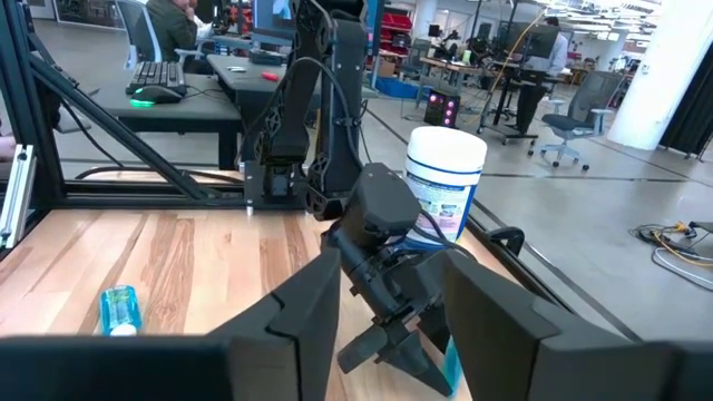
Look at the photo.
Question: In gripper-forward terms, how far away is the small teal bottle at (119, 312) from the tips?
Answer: About 9.0 inches

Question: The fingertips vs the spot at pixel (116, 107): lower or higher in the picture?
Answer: Lower

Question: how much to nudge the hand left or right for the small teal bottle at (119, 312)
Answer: Left by 10.6 inches

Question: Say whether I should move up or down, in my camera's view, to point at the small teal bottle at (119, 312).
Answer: Down

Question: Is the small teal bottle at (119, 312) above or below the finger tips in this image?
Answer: Below

